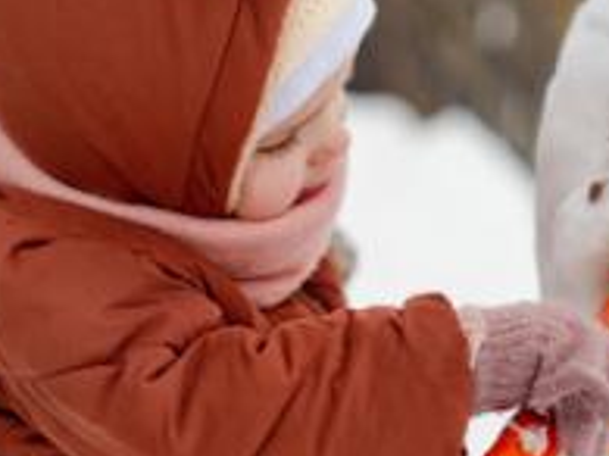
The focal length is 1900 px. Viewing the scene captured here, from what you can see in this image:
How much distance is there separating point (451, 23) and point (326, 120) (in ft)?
21.2

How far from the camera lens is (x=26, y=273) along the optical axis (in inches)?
52.3

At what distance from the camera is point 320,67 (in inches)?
54.2

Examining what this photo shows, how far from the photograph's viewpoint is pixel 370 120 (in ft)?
24.9

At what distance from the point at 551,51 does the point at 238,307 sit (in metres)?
5.93

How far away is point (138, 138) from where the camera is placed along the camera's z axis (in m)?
1.34

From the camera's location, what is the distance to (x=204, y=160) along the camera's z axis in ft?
4.41

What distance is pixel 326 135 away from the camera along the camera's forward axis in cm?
145

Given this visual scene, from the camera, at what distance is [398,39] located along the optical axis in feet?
26.8

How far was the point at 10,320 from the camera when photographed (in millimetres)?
1332

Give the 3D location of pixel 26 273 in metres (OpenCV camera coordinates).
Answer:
(-0.19, 0.03, 1.33)

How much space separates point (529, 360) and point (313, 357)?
0.15 meters

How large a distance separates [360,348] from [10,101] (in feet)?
1.00

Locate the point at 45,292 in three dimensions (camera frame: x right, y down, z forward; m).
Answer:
(-0.18, 0.04, 1.32)

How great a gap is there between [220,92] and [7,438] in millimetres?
348

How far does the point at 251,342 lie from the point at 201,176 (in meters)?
0.13

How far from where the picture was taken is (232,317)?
1380 millimetres

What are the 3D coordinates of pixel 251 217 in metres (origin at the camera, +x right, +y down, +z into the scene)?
(-0.04, -0.01, 1.40)
